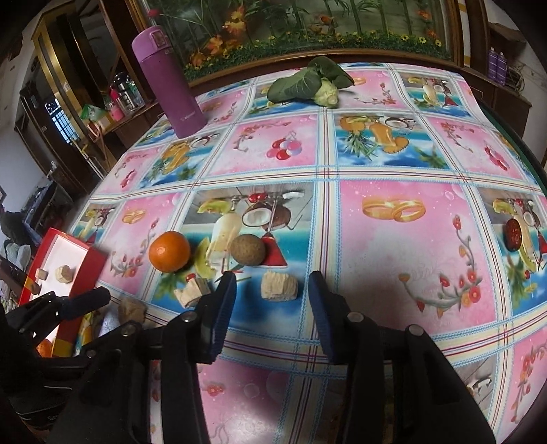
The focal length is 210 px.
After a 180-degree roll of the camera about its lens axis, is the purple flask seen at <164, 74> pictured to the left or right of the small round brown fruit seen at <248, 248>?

right

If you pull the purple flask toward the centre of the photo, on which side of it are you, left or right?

right

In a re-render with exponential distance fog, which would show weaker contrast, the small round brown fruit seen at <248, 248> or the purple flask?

the purple flask

